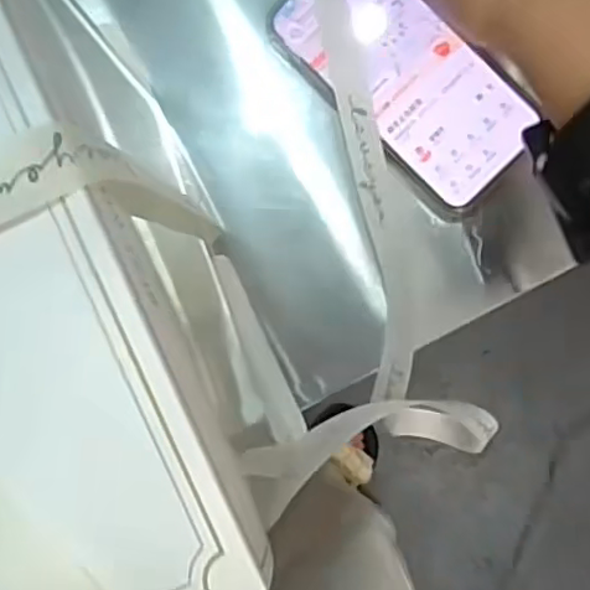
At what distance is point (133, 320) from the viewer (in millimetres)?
202

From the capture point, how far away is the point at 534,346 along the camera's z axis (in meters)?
1.212

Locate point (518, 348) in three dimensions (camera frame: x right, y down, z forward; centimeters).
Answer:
(37.2, 8.9, 123.4)

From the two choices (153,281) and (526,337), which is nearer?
(153,281)

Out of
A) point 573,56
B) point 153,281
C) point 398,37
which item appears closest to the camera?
point 153,281

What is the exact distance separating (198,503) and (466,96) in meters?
0.307

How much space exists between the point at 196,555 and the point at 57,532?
39 millimetres

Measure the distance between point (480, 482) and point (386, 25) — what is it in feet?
3.208

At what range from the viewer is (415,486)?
4.268 ft

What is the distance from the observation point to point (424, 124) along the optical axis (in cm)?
42.4

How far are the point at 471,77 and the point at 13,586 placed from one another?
1.147ft

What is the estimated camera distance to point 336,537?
0.740m

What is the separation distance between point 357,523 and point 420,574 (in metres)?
0.576

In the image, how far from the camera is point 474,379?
4.134ft

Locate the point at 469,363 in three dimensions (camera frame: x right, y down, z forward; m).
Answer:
(0.300, 0.118, 1.276)

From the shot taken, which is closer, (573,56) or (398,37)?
(573,56)

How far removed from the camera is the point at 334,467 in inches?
47.27

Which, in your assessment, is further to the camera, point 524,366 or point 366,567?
point 524,366

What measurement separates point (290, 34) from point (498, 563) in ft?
3.375

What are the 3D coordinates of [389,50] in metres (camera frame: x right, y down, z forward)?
(0.055, -0.141, 0.424)

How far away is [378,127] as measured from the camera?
42.2cm

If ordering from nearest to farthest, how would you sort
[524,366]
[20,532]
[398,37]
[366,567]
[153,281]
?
[20,532] → [153,281] → [398,37] → [366,567] → [524,366]

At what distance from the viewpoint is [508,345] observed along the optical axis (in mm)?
1243
